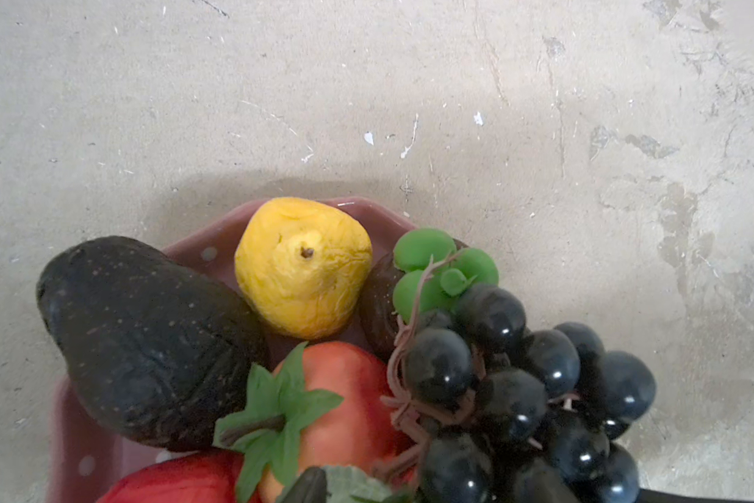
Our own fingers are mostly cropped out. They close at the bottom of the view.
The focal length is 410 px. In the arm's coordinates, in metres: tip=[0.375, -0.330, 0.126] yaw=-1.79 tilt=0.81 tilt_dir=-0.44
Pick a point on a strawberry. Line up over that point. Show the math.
Strawberry: at (347, 401)
Going straight down, the gripper lands at: (425, 499)
Offset right in the image ≈ -0.017 m
Offset up in the image ≈ 0.021 m
Image right, in the arm's axes = (cos(yaw), sin(yaw)) = (cos(-1.79), sin(-1.79)) = (-0.217, -0.976)
Image up, in the arm's axes = (-sin(yaw), cos(yaw)) = (0.976, -0.217)
Move = offset right · image right + offset up · image up = -0.017 · (-0.217, -0.976) + 0.021 · (0.976, -0.217) = (0.024, 0.012) m
Goal = tip + move = (0.375, -0.330) + (0.024, 0.012) = (0.399, -0.318) m
Length of the move = √(0.024² + 0.012²) = 0.027 m
Lined up before moving (within 0.02 m)? 0.027 ≥ 0.02, so no
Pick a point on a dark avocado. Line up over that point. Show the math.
Dark avocado: at (144, 344)
Going straight down, the gripper lands at: (425, 499)
Offset right in the image ≈ -0.080 m
Offset up in the image ≈ 0.037 m
Image right, in the arm's axes = (cos(yaw), sin(yaw)) = (cos(-1.79), sin(-1.79)) = (-0.217, -0.976)
Image up, in the arm's axes = (-sin(yaw), cos(yaw)) = (0.976, -0.217)
Move = offset right · image right + offset up · image up = -0.080 · (-0.217, -0.976) + 0.037 · (0.976, -0.217) = (0.053, 0.070) m
Goal = tip + move = (0.375, -0.330) + (0.053, 0.070) = (0.428, -0.260) m
Length of the move = √(0.053² + 0.070²) = 0.088 m
Lined up before moving (within 0.02 m)? 0.088 ≥ 0.02, so no
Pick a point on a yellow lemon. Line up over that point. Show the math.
Yellow lemon: at (302, 268)
Going straight down, the gripper lands at: (425, 499)
Offset right in the image ≈ -0.035 m
Offset up in the image ≈ 0.063 m
Image right, in the arm's axes = (cos(yaw), sin(yaw)) = (cos(-1.79), sin(-1.79)) = (-0.217, -0.976)
Image up, in the arm's axes = (-sin(yaw), cos(yaw)) = (0.976, -0.217)
Move = offset right · image right + offset up · image up = -0.035 · (-0.217, -0.976) + 0.063 · (0.976, -0.217) = (0.069, 0.020) m
Goal = tip + move = (0.375, -0.330) + (0.069, 0.020) = (0.444, -0.310) m
Length of the move = √(0.069² + 0.020²) = 0.072 m
Lined up before moving (within 0.02 m)? 0.072 ≥ 0.02, so no
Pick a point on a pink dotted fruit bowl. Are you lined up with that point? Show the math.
Pink dotted fruit bowl: at (82, 462)
Going straight down, the gripper lands at: (425, 499)
Offset right in the image ≈ -0.111 m
Offset up in the image ≈ 0.001 m
Image right, in the arm's axes = (cos(yaw), sin(yaw)) = (cos(-1.79), sin(-1.79)) = (-0.217, -0.976)
Image up, in the arm's axes = (-sin(yaw), cos(yaw)) = (0.976, -0.217)
Move = offset right · image right + offset up · image up = -0.111 · (-0.217, -0.976) + 0.001 · (0.976, -0.217) = (0.025, 0.108) m
Goal = tip + move = (0.375, -0.330) + (0.025, 0.108) = (0.400, -0.222) m
Length of the move = √(0.025² + 0.108²) = 0.111 m
Lined up (within 0.02 m)? 0.111 ≥ 0.02, so no
